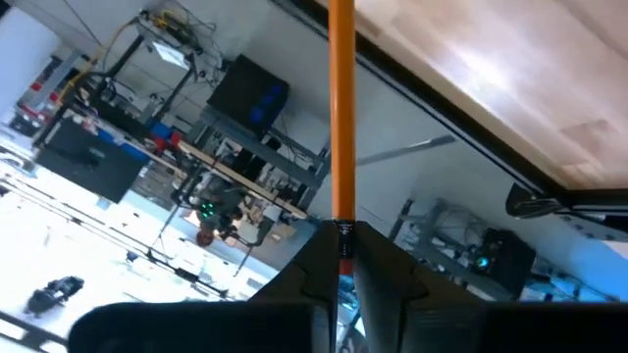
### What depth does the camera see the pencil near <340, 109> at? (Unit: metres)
It's 0.091 m away.

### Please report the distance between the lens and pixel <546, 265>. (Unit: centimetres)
321.0 cm, roughly.

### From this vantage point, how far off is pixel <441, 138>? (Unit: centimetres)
I'd estimate 205.3 cm.

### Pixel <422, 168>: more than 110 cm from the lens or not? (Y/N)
Y.

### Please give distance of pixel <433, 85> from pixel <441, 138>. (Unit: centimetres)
Close to 188.7 cm.

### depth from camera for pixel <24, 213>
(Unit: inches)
It's roughly 149.2 in from the lens.

